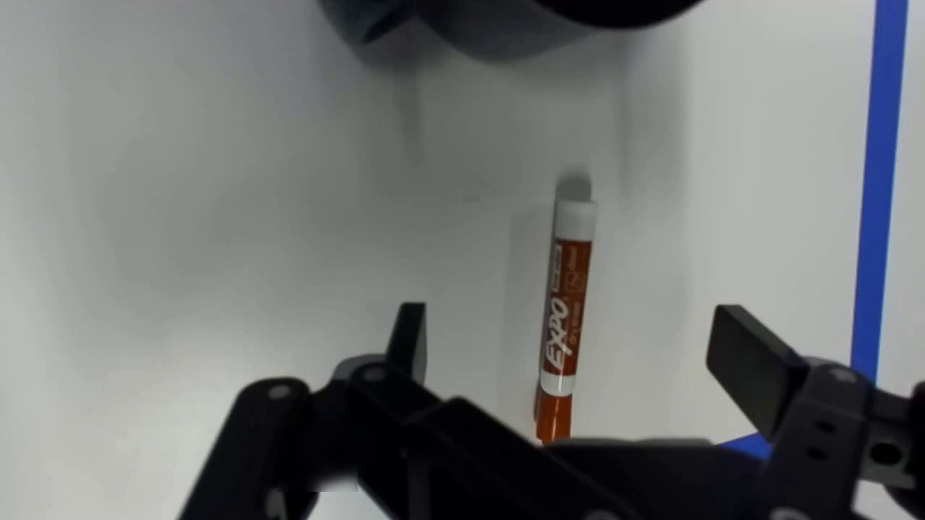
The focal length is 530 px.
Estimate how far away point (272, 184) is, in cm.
20.5
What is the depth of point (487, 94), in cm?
22.2
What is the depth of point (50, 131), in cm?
18.0
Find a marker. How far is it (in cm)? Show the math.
Position in the image: (571, 289)
Opposite edges: (544, 311), (583, 315)
Size in pixels = √((583 - 544)² + (315 - 311)²) = 39 px
Actual size ≈ 1.8 cm
Distance = focal length · actual size / size in pixels = 530 · 1.8 / 39 = 24.5 cm
